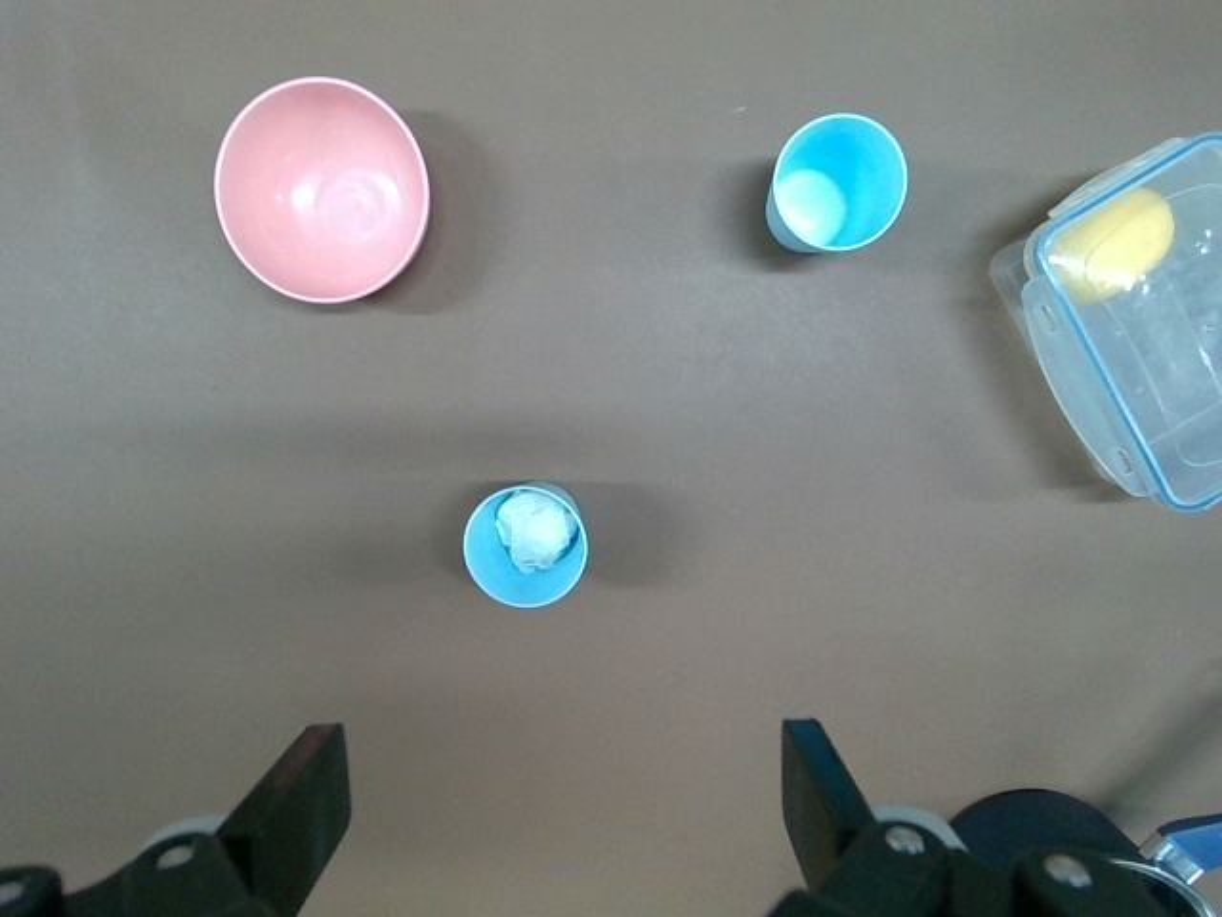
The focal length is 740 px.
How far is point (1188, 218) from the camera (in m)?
0.436
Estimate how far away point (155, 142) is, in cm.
50.2
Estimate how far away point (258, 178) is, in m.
0.468
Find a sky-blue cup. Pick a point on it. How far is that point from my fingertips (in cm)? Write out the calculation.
Where the fingertips would meet: at (567, 730), depth ≈ 16.4 cm
Sky-blue cup: at (837, 190), depth ≈ 49.1 cm
Forward = object depth - fingertip depth = 49.1 - 16.4 = 32.7 cm
Right of the fingertips ≈ 15.9 cm
Down from the fingertips ≈ -24.1 cm
Straight-line distance = √(forward² + right² + down²) = √(32.7² + 15.9² + (-24.1)²) = 43.6 cm
